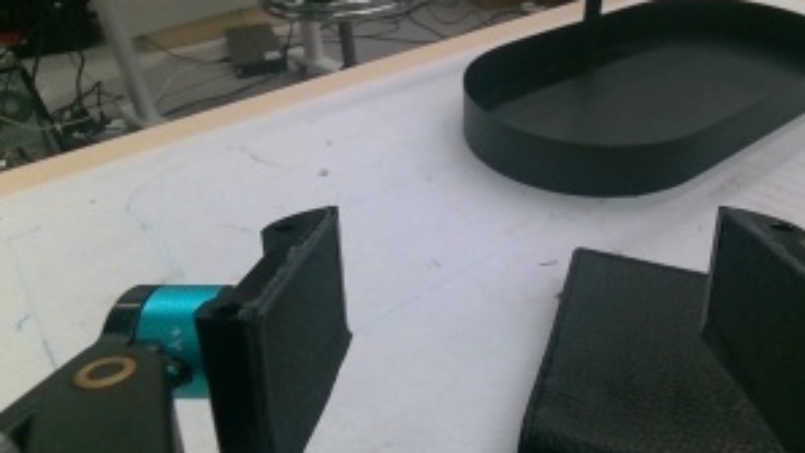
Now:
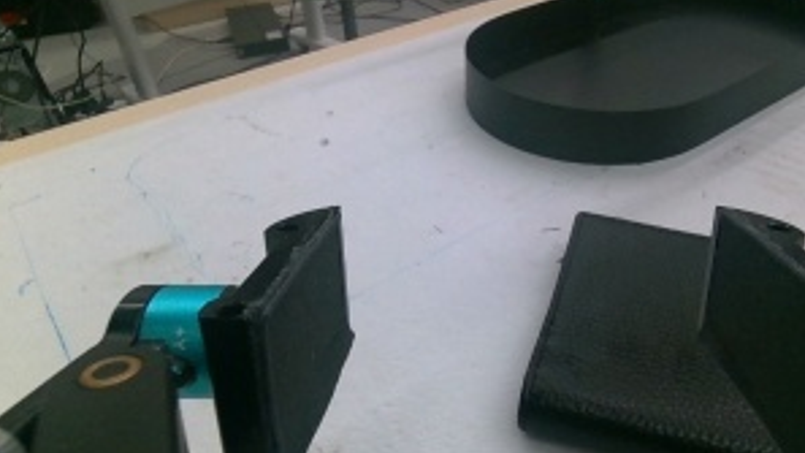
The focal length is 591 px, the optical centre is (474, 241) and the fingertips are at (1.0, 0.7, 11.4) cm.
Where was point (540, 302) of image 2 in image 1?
[538, 339]
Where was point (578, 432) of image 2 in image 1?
out of view
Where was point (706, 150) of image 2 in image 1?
[700, 182]
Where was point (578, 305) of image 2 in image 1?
[576, 343]
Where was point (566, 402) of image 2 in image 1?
[564, 445]
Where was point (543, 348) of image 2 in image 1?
[541, 389]
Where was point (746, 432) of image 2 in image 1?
out of view
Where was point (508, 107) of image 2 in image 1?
[504, 138]
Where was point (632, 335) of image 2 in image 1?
[630, 375]
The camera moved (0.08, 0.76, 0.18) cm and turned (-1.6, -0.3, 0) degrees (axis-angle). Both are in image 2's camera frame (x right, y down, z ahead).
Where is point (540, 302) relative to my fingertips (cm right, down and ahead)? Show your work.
Same point in image 1: (538, 339)
Lens distortion: small
Corrected for the turn = (538, 339) rotated by (1.6, 0.3, 0) degrees = (541, 322)
Disparity in y = 322 − 302 = 20 px
Pixels from centre = 322 − 241 = 81 px
Depth = (focal length × move down − pixels from centre × move ahead) / disparity = (591 × 0.76 − 81 × 0.18) / 20 = (449.16 − 14.58) / 20 = 434.58 / 20 = 21.7 cm
Right of the camera = (x − centre x) × depth / focal length = (540 − 474) × 21.7 / 591 = 2.4 cm
Down from the camera = (y − centre y) × depth / focal length = (302 − 241) × 21.7 / 591 = 2.2 cm
Offset = (right, down, depth) − fingertips = (2.4, 2.2, 21.7) − (1.0, 0.7, 11.4) = (1.4, 1.5, 10.3) cm
Would closing now pinch that exact spot? no
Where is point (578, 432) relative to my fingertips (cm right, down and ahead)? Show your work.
Same point in image 1: out of view, so can't triangulate
Depth by eye ≈ 16.9 cm
Right of the camera = (x − centre x) × depth / focal length = (578 − 474) × 16.9 / 591 = 3.0 cm
Down from the camera = (y − centre y) × depth / focal length = (432 − 241) × 16.9 / 591 = 5.5 cm
Offset = (right, down, depth) − fingertips = (3.0, 5.5, 16.9) − (1.0, 0.7, 11.4) = (2.0, 4.8, 5.5) cm
Would closing now pinch that exact spot? no
